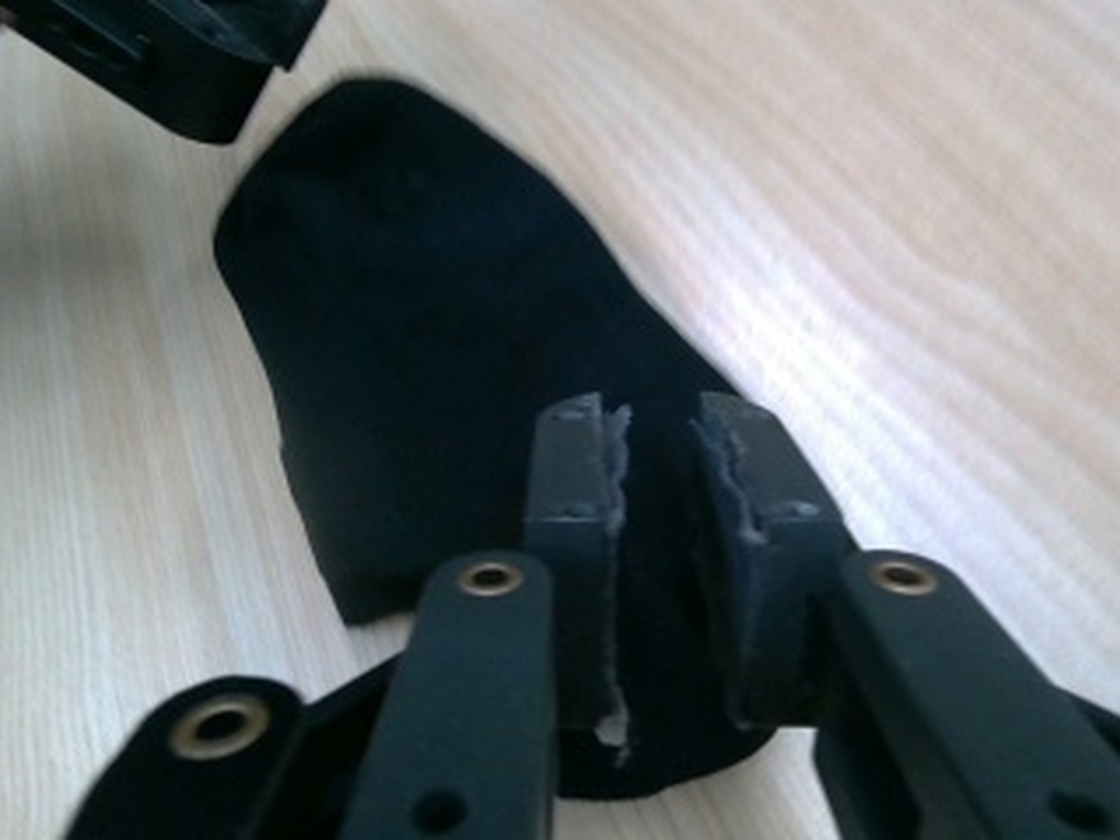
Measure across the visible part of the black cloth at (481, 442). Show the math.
Actual size ≈ 9.6 cm
Edge pixels: (298, 501), (712, 369)
Size in the image = sqrt((712 - 298)^2 + (501 - 369)^2) = 435 px
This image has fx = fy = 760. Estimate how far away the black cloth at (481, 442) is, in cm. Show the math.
Depth = focal length * actual size / size in the image = 760 * 9.6 / 435 = 16.8 cm
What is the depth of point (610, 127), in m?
0.21
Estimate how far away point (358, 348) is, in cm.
18.2
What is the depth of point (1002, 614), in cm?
13.3
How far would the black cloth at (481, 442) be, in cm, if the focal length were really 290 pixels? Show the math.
Depth = focal length * actual size / size in the image = 290 * 9.6 / 435 = 6.4 cm
